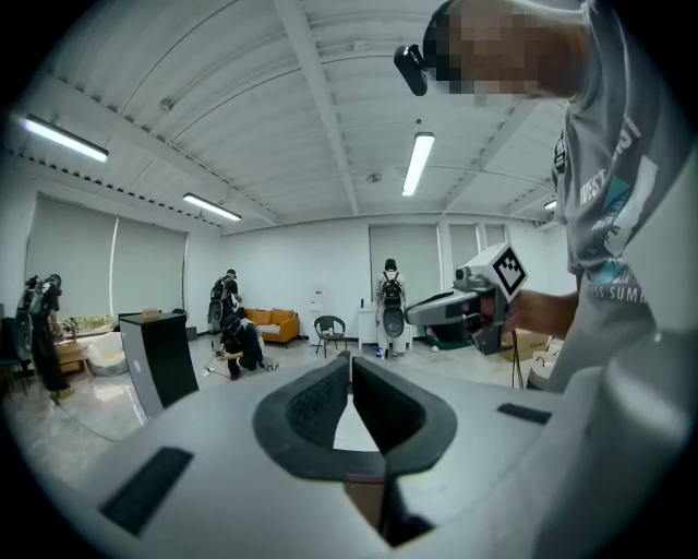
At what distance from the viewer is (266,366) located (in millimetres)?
2182

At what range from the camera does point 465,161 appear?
1700 mm

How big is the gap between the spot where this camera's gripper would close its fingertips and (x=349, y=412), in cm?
158.3

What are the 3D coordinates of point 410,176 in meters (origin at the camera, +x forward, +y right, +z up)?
(1.735, 0.741, 1.234)

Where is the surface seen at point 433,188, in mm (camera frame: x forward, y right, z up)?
(2524, 1498, 1600)

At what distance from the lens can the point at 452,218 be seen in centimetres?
315.2

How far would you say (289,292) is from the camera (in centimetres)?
356.0

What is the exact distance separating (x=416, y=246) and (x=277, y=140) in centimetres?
307.8

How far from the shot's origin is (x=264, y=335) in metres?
2.988

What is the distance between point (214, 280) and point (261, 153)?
3.634 metres

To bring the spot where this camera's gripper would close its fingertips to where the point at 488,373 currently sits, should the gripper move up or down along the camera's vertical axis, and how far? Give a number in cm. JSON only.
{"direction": "down", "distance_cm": 118.5}

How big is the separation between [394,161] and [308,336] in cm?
362.3

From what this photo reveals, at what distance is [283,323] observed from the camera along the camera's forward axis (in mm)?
3012

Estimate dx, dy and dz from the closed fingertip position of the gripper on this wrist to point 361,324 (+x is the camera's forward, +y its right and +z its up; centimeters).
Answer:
(278.2, 21.2, -79.3)

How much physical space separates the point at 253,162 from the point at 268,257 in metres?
2.310

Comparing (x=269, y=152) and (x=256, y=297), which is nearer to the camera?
(x=269, y=152)

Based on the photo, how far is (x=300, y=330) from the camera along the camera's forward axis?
11.482ft

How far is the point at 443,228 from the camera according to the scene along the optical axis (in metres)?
3.178

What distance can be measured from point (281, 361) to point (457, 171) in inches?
160.06

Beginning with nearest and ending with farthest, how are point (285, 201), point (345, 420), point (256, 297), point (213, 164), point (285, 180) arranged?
point (345, 420), point (213, 164), point (285, 180), point (285, 201), point (256, 297)

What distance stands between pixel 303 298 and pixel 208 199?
2773mm

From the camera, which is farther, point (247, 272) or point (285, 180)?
point (247, 272)

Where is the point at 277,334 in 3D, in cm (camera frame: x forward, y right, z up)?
(292.5, -138.4, -109.3)

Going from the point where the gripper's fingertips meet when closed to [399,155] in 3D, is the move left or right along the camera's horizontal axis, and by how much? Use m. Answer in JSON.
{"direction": "right", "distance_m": 0.642}

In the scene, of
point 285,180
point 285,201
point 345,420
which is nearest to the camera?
point 345,420

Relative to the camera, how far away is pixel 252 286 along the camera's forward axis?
370.3 cm

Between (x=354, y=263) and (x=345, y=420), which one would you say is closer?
(x=345, y=420)
